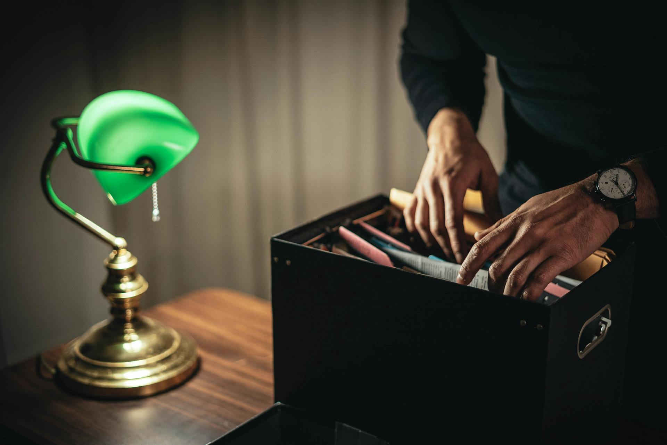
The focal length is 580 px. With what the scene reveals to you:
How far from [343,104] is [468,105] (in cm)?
84

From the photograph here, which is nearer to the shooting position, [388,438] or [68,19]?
[388,438]

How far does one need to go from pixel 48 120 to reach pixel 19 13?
351 millimetres

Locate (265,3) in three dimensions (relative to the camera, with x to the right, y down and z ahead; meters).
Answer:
(-0.22, -0.72, 1.89)

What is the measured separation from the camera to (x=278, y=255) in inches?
28.0

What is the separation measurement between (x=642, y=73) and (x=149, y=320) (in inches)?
33.2

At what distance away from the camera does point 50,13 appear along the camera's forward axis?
196cm

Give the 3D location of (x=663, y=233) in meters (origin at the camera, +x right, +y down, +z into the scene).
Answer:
(0.40, 0.01, 0.70)

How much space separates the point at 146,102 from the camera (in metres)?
0.85

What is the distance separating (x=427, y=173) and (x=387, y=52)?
3.28 ft

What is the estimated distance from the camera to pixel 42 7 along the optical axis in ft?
6.30

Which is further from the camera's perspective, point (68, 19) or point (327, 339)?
point (68, 19)

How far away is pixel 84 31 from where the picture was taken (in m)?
2.12

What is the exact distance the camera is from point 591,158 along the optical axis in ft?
2.88

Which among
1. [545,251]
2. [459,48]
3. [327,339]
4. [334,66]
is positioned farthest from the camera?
[334,66]

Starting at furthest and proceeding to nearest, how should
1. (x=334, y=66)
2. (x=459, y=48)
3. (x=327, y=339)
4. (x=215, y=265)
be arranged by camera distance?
1. (x=215, y=265)
2. (x=334, y=66)
3. (x=459, y=48)
4. (x=327, y=339)

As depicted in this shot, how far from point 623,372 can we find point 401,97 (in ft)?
3.89

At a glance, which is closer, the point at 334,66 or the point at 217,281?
the point at 334,66

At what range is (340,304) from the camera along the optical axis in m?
0.67

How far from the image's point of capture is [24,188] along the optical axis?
1935 mm

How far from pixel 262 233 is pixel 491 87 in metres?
1.00

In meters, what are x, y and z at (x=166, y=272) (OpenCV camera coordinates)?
(-0.70, 0.21, 2.43)

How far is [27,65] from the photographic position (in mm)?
1896
